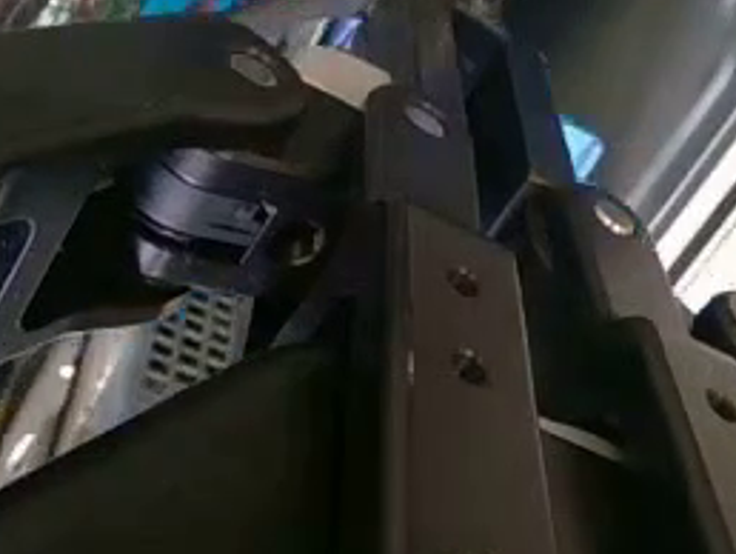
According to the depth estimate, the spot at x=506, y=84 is 147mm from the camera.
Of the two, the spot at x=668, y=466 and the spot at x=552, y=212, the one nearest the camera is the spot at x=668, y=466.
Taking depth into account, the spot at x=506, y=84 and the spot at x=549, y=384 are 49mm apart.
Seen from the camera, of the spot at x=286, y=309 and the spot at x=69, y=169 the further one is the spot at x=286, y=309.
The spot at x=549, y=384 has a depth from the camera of 114mm.
